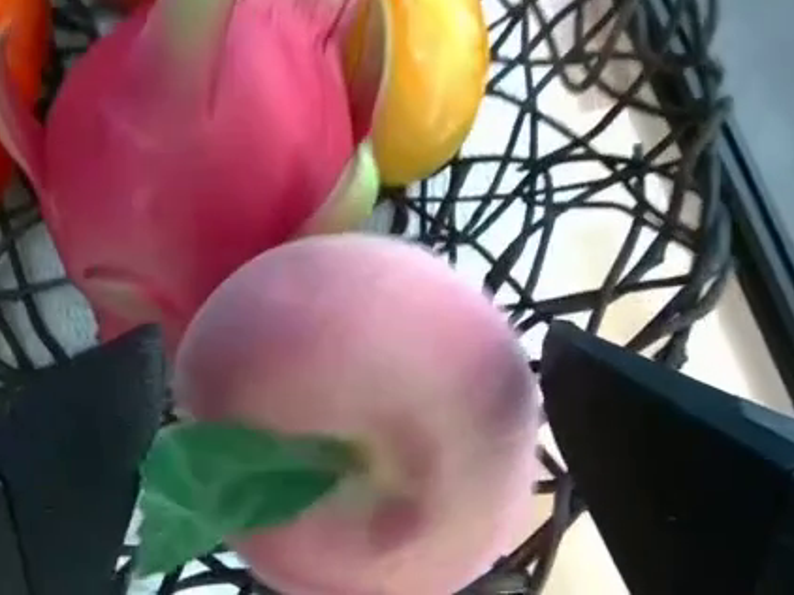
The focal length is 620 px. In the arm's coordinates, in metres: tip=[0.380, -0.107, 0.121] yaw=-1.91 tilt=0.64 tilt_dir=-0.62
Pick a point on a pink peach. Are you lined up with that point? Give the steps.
Pink peach: pixel (350, 411)
Spot straight below the gripper: (371, 363)
Error right in the image ~ -0.006 m
Error up in the image ~ -0.008 m
Image right, in the arm's axes = (cos(yaw), sin(yaw)) = (cos(-1.91), sin(-1.91)) = (-0.333, -0.943)
Image up, in the arm's axes = (-sin(yaw), cos(yaw)) = (0.943, -0.333)
Move = error right * image right + error up * image up = -0.006 * (-0.333, -0.943) + (-0.008) * (0.943, -0.333) = (-0.006, 0.008) m
Goal = tip + move = (0.380, -0.107) + (-0.006, 0.008) = (0.374, -0.099) m
Distance to move = sqrt((-0.006)**2 + 0.008**2) = 0.010 m
Lined up (within 0.02 m)? 0.010 < 0.02, so yes
